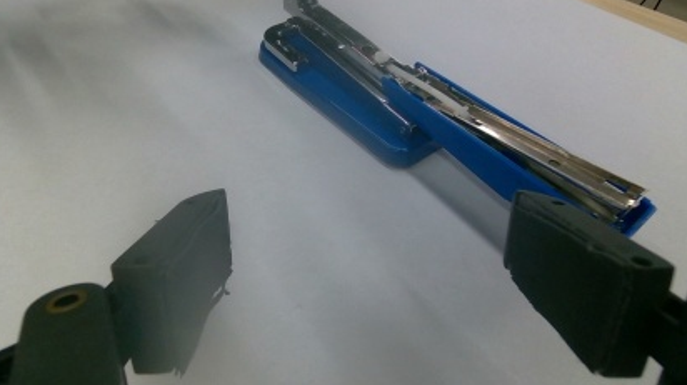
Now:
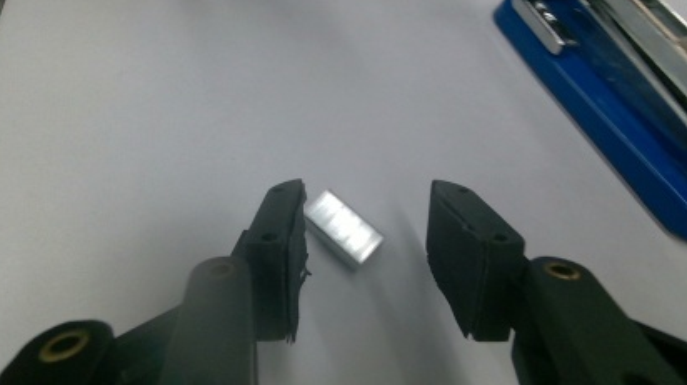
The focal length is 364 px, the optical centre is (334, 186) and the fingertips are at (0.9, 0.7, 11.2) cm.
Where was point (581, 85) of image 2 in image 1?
[316, 87]
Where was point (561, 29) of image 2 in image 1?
[293, 55]
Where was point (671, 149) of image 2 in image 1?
[372, 110]
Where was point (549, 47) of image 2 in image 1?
[292, 68]
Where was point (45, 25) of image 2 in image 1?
out of view
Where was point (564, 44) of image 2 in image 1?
[297, 63]
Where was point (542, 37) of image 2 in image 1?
[286, 63]
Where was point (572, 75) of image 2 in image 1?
[310, 81]
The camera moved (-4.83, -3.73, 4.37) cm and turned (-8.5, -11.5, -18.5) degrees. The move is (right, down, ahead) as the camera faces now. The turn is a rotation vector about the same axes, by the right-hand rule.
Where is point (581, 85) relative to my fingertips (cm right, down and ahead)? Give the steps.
Same point in image 1: (316, 87)
Lens distortion: small
With the camera's turn undone = (316, 87) rotated by (8.5, 11.5, 18.5) degrees = (434, 36)
Shift in x = 434 - 581 = -147 px
Pixels from centre = 434 - 334 = 100 px
Depth = (focal length * move right - pixels from centre * move ahead) / shift = (364 * (-4.83) - 100 * 4.37) / (-147) = (-1758.12 - 437) / (-147) = -2195.12 / (-147) = 14.9 cm
Right of the camera = (x - centre x) * depth / focal length = (581 - 334) * 14.9 / 364 = 10.1 cm
Down from the camera = (y - centre y) * depth / focal length = (85 - 186) * 14.9 / 364 = -4.1 cm
From the fingertips = (right, down, depth) - fingertips = (10.1, -4.1, 14.9) - (0.9, 0.7, 11.2) = (9.2, -4.8, 3.7) cm
Would closing now pinch that exact spot? no
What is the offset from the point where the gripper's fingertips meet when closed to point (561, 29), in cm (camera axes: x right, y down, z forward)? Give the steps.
Same point in image 1: (293, 55)
Lens distortion: small
With the camera's turn undone = (293, 55) rotated by (8.5, 11.5, 18.5) degrees = (421, -6)
Shift in x = 421 - 561 = -140 px
Pixels from centre = 421 - 334 = 87 px
Depth = (focal length * move right - pixels from centre * move ahead) / shift = (364 * (-4.83) - 87 * 4.37) / (-140) = (-1758.12 - 380.19) / (-140) = -2138.31 / (-140) = 15.3 cm
Right of the camera = (x - centre x) * depth / focal length = (561 - 334) * 15.3 / 364 = 9.5 cm
Down from the camera = (y - centre y) * depth / focal length = (29 - 186) * 15.3 / 364 = -6.6 cm
From the fingertips = (right, down, depth) - fingertips = (9.5, -6.6, 15.3) - (0.9, 0.7, 11.2) = (8.6, -7.3, 4.1) cm
Would closing now pinch that exact spot? no
